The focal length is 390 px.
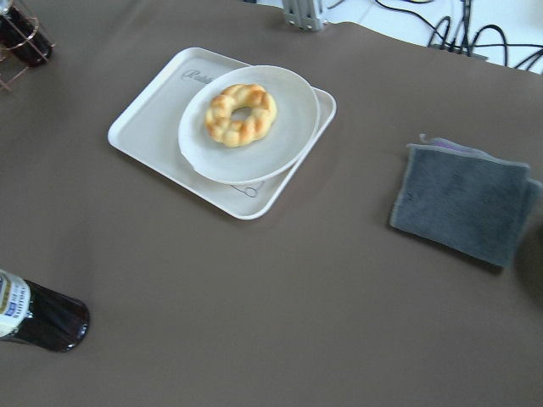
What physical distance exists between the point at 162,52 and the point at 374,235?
0.489 m

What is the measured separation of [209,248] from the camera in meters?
0.492

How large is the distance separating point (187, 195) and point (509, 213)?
1.279ft

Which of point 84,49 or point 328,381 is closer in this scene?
point 328,381

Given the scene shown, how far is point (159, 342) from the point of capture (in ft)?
1.478

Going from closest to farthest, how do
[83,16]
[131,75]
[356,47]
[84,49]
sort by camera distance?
[356,47], [131,75], [84,49], [83,16]

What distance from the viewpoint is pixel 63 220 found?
0.562 meters

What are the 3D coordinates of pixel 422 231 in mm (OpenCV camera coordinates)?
(166, 33, 437)

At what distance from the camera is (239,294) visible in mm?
456

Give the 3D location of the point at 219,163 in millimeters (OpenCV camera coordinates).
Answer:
(-73, -54, 541)

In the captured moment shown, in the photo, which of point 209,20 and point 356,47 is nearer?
point 356,47

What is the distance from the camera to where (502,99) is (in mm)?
494

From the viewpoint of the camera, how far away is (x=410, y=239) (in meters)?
0.440

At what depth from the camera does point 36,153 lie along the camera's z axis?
640 mm

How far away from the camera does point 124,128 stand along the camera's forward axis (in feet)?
2.030

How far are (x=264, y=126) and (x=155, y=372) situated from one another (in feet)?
1.084

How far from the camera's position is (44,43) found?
754 millimetres

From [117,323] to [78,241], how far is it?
0.459ft

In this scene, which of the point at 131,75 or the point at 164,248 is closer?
the point at 164,248

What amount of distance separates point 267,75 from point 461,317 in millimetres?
403

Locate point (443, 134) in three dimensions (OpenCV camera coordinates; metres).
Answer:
(0.213, -0.085, 0.489)

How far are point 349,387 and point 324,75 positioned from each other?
415mm

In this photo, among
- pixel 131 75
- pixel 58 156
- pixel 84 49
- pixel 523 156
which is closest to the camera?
pixel 523 156
